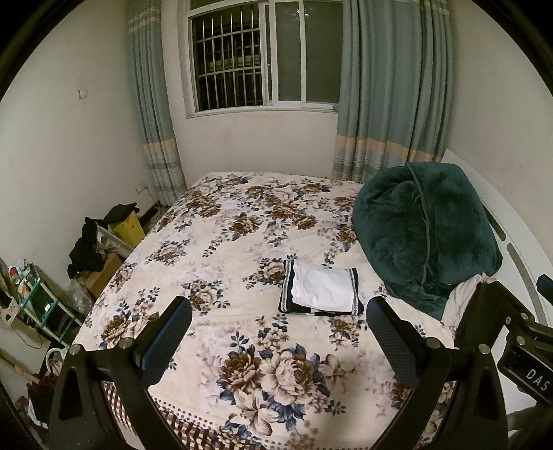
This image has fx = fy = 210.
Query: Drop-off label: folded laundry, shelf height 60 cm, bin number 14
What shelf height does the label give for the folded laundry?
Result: 60 cm
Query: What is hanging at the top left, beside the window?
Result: It's a grey-blue curtain with a peach-coloured band.
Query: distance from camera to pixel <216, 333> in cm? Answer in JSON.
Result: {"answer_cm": 68}
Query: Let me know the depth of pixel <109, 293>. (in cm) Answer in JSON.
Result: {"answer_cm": 75}
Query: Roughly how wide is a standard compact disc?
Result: A standard compact disc is about 12 centimetres across.
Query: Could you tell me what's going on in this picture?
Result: A robot's black gripper fingers are held above a bed with a flowery cover, with a folded white and black cloth lying on it and a curtained window behind.
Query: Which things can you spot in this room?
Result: A bed, curtains, a barred window, folded cloth, a dark green blanket and black gripper fingers.
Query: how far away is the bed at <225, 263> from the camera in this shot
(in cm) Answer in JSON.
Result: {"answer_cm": 95}
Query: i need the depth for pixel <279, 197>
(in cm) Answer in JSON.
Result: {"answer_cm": 137}
